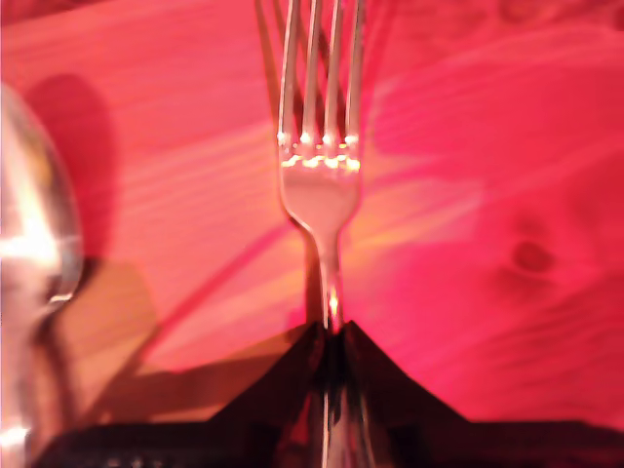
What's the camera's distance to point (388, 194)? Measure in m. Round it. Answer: Around 0.15 meters.
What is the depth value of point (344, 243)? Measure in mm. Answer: Around 145 millimeters.
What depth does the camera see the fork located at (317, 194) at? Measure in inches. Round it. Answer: Around 5 inches.
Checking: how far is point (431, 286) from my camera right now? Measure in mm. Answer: Around 151 millimeters.
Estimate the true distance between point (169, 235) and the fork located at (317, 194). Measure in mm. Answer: Around 47 millimeters.
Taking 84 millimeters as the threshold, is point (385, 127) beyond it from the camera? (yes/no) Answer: Yes.
